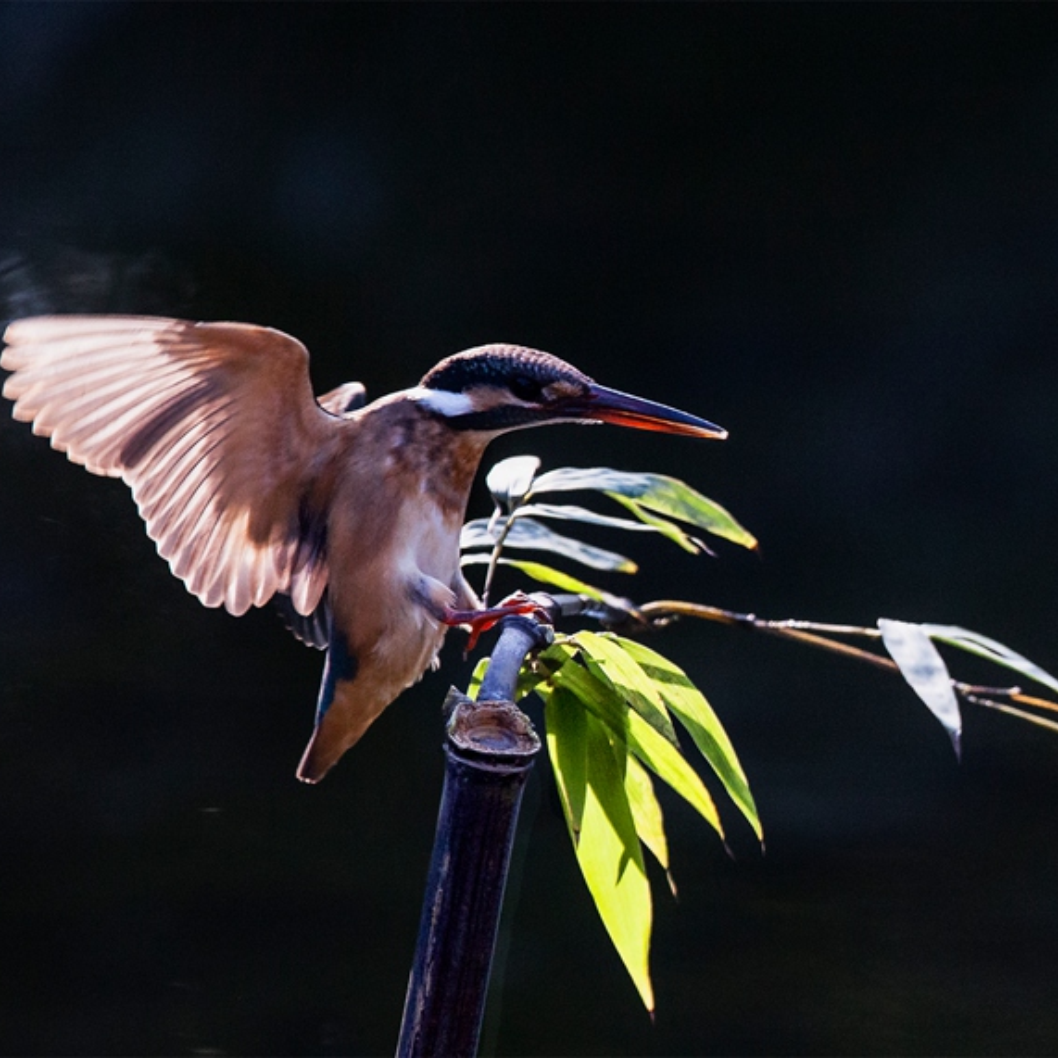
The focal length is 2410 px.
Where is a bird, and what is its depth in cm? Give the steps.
Location: (301, 477)
Opposite edges: (6, 388), (723, 438)
Size in pixels = sqrt((723 - 6)**2 + (438 - 388)**2) = 719 px
Actual size ~ 17.4 cm
Depth = focal length * actual size / size in pixels = 2410 * 17.4 / 719 = 58.3 cm
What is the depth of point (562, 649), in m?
0.524
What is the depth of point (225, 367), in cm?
56.4
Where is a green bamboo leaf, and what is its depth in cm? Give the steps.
Location: (616, 855)
Opposite edges: (590, 714), (649, 1007)
Size in pixels = sqrt((649 - 590)**2 + (1007 - 714)**2) = 299 px
Actual size ~ 6.7 cm
Depth = focal length * actual size / size in pixels = 2410 * 6.7 / 299 = 54.0 cm
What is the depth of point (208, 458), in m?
0.578
